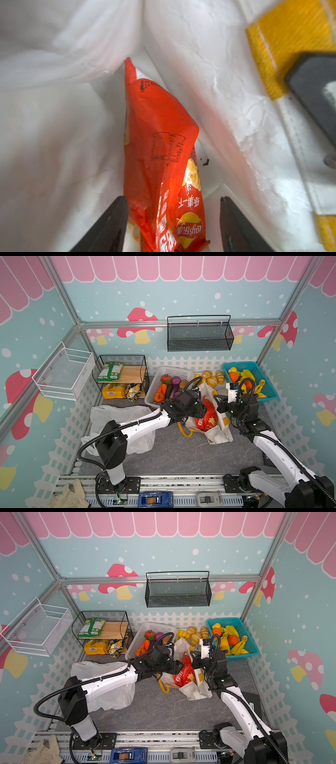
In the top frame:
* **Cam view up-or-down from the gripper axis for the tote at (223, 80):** up
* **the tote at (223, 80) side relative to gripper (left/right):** right
